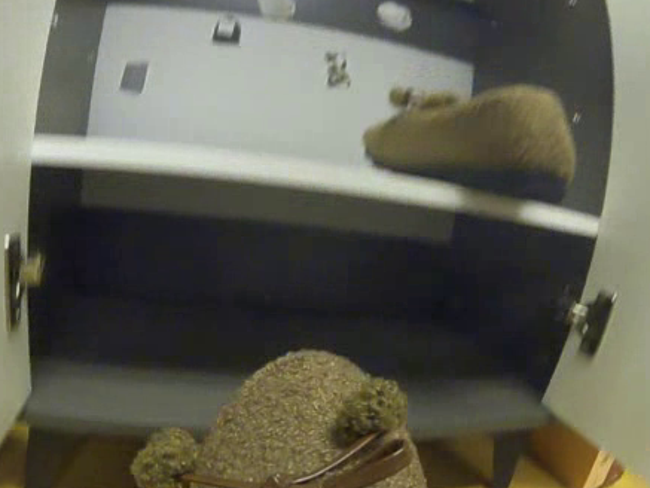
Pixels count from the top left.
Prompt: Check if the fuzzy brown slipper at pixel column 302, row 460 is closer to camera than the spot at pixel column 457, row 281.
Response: yes

